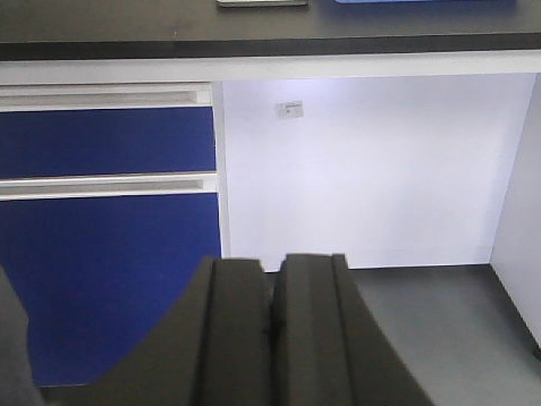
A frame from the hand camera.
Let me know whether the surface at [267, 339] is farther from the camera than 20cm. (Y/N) N
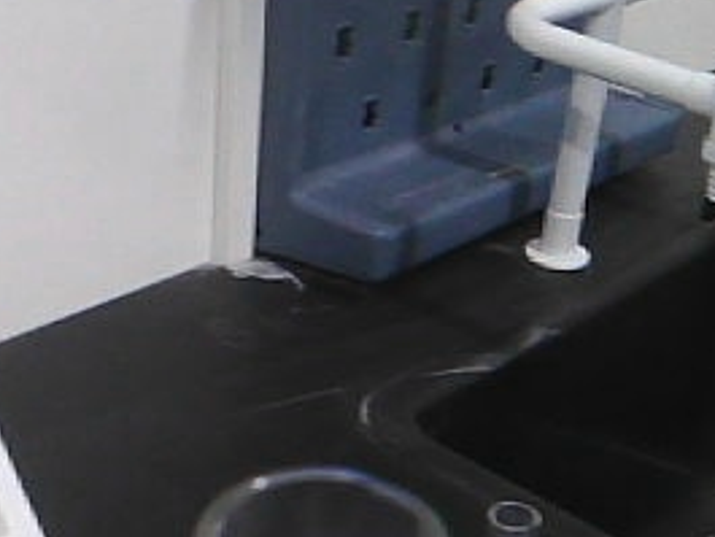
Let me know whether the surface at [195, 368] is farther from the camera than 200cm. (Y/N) N
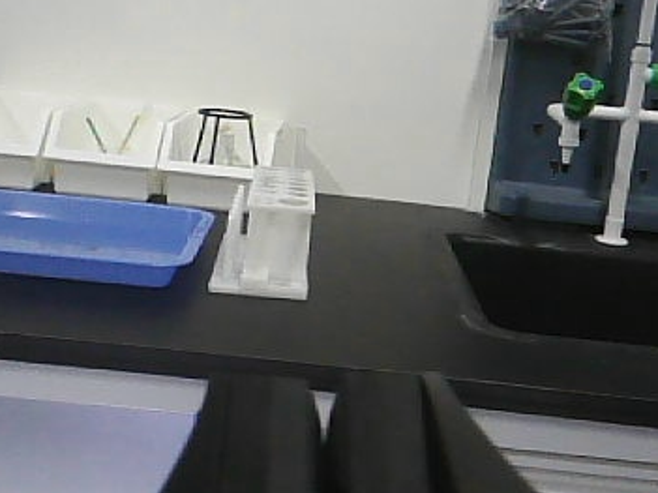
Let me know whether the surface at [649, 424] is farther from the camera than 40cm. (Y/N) Y
